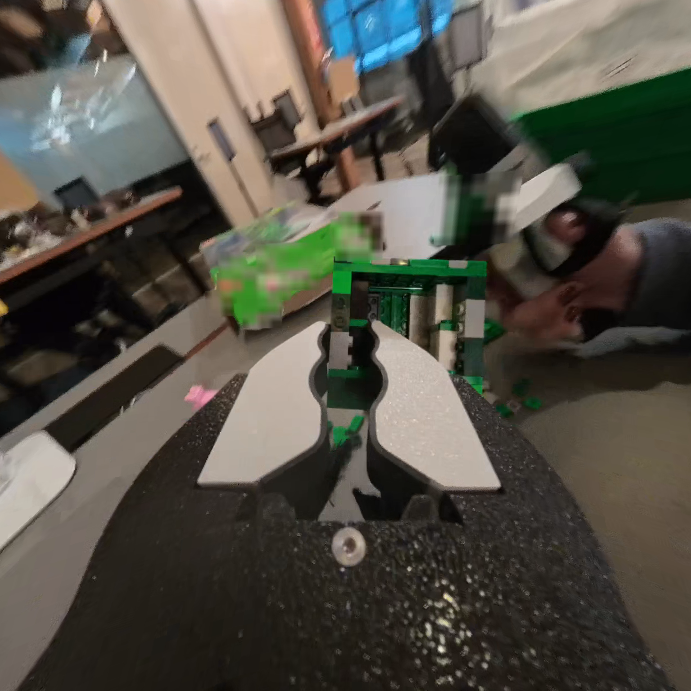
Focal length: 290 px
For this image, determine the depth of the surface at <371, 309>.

about 14.1 centimeters

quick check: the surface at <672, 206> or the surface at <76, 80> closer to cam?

the surface at <672, 206>

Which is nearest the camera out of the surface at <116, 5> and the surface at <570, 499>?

the surface at <570, 499>

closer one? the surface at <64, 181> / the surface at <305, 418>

the surface at <305, 418>

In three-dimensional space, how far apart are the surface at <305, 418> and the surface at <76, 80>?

about 428.4 centimeters

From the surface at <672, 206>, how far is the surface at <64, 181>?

about 404.4 centimeters

